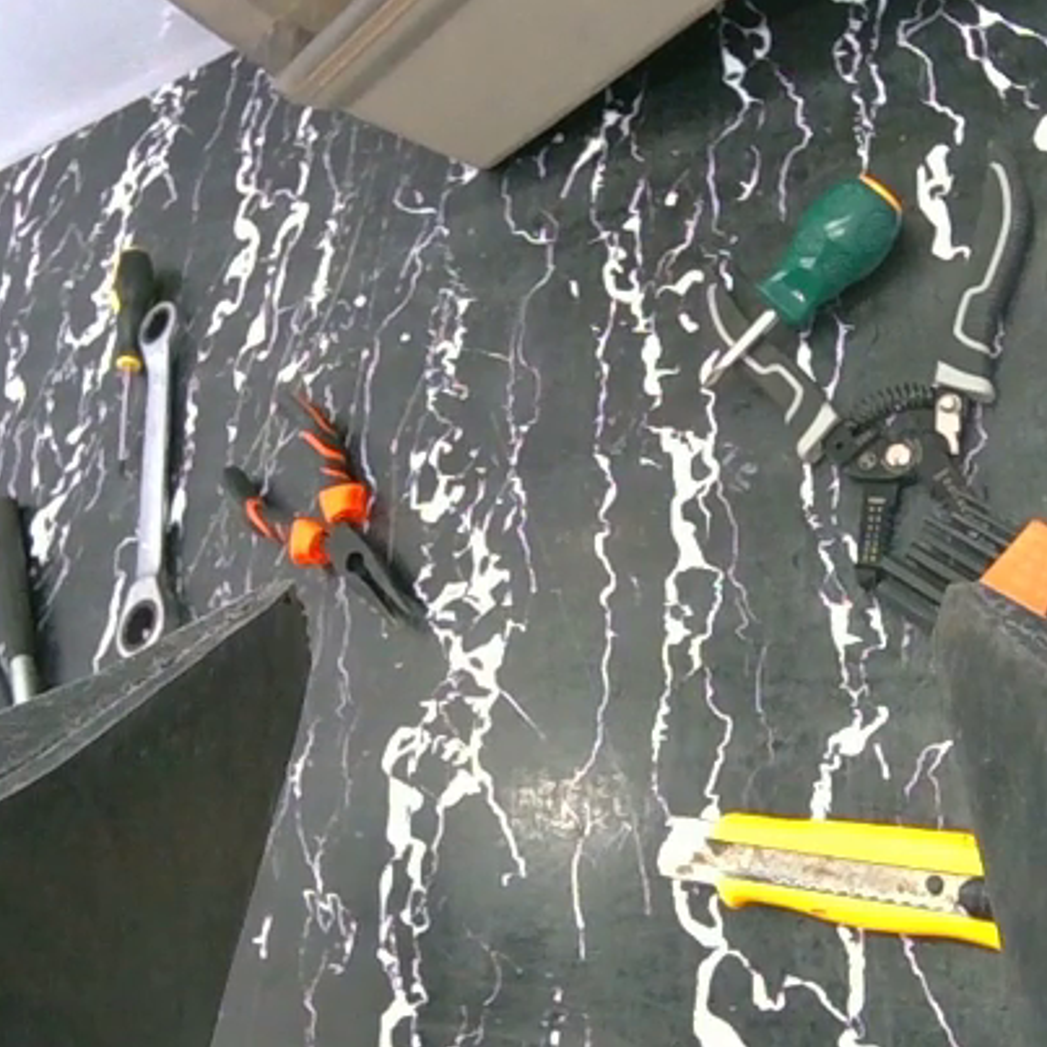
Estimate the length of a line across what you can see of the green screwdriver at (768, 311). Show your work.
Actual span ≈ 10.4 cm
Endpoints: (702, 378), (889, 190)
Apparent span = √((889 − 702)² + (378 − 190)²) = 265 px
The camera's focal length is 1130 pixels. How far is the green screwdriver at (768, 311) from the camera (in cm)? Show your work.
Depth = focal length × actual span ÷ apparent span = 1130 × 10.4 ÷ 265 = 44.3 cm
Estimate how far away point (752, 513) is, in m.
0.424
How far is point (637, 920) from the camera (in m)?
0.387
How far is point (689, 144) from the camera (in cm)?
51.4
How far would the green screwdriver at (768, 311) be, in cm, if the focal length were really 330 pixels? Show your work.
Depth = focal length × actual span ÷ apparent span = 330 × 10.4 ÷ 265 = 13.0 cm
